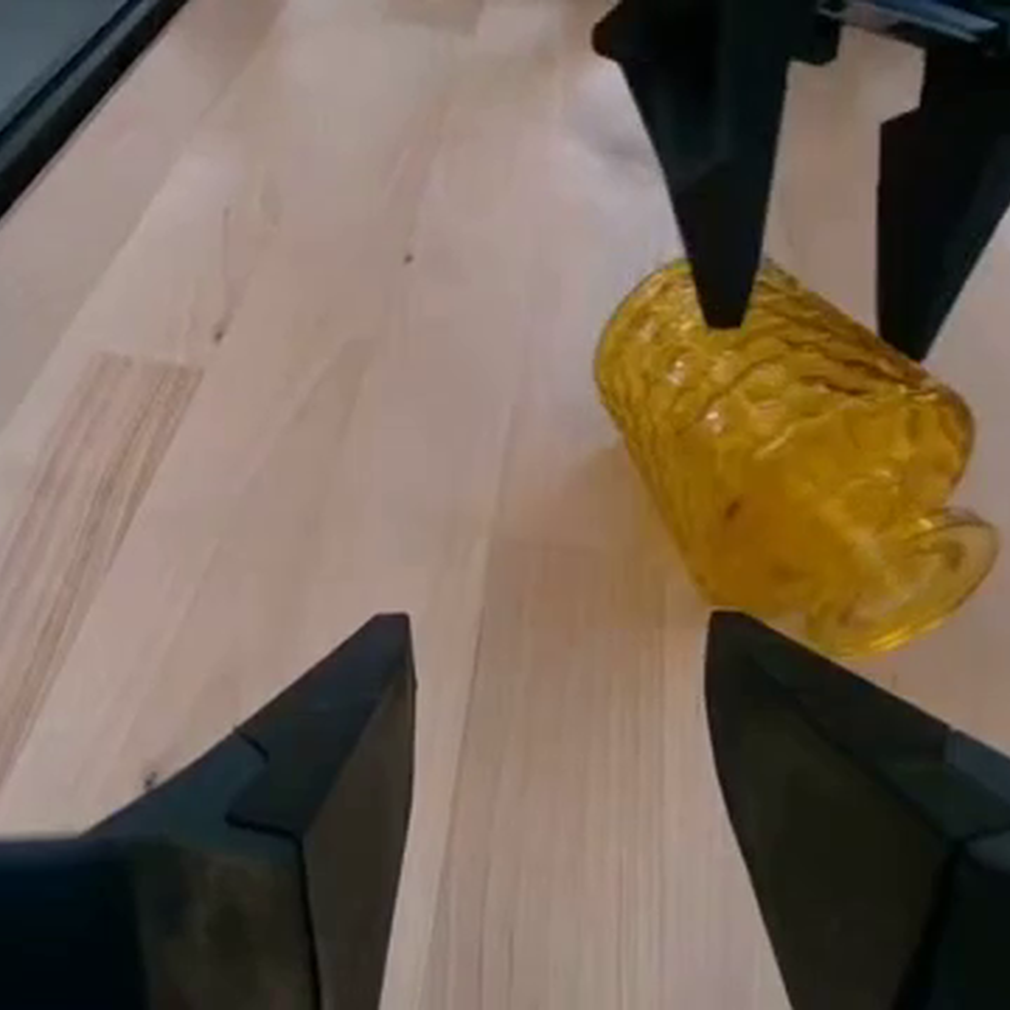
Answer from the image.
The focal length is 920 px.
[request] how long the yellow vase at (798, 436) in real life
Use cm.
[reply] ~10.9 cm
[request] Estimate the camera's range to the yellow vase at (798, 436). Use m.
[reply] ~0.195 m
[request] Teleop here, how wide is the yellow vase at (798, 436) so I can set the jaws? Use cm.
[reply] ~7.0 cm
